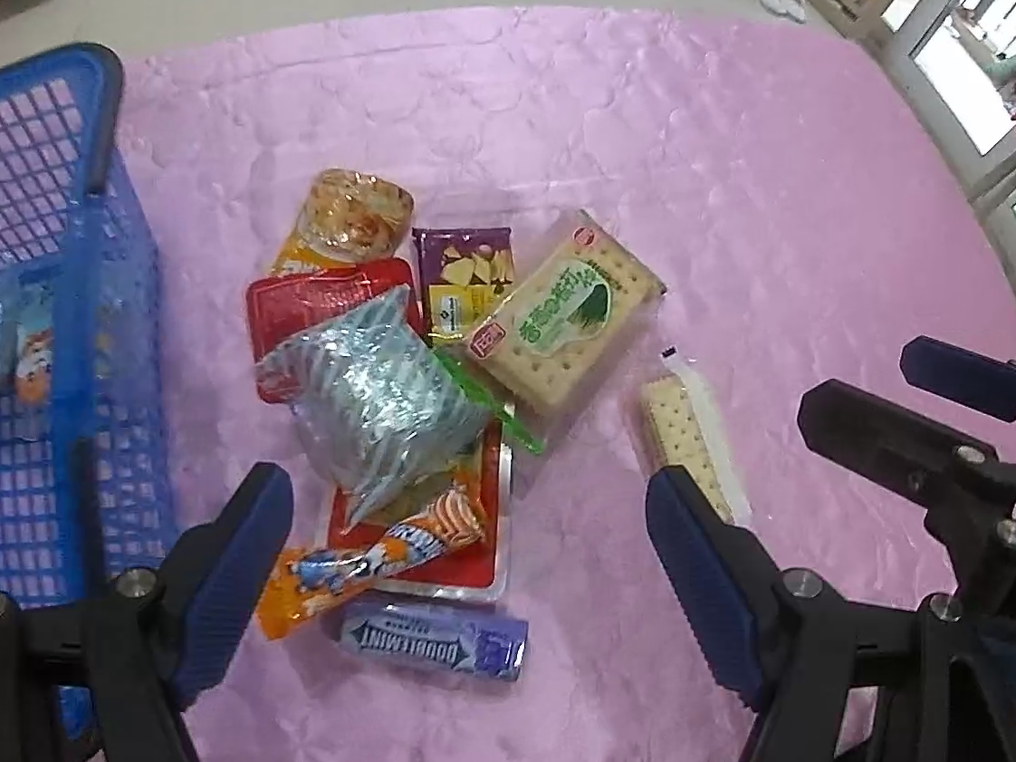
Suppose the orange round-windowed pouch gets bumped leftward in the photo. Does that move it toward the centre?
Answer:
no
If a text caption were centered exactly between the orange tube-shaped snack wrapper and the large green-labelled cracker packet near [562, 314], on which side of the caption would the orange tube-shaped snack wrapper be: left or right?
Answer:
left
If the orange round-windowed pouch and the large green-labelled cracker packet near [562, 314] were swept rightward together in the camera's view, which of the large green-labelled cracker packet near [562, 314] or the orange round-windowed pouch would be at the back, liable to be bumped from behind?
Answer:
the orange round-windowed pouch
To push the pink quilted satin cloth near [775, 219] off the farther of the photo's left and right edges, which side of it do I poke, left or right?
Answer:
right
